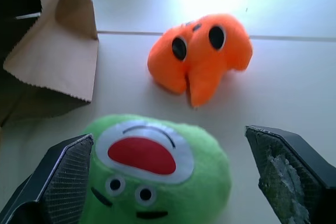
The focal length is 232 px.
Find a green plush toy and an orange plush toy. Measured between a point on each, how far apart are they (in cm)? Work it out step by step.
Green plush toy: pixel (152, 185), depth ≈ 11.1 cm
Orange plush toy: pixel (202, 54), depth ≈ 18.9 cm
Offset across the image ≈ 9.5 cm
Depth offset = 18.9 - 11.1 = 7.8 cm
Total distance = sqrt(offset across the image^2 + depth offset^2) = sqrt(9.5^2 + 7.8^2) = 12.3 cm
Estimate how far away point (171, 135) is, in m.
0.13
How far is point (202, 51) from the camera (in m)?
0.19
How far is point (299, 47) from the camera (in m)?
0.24
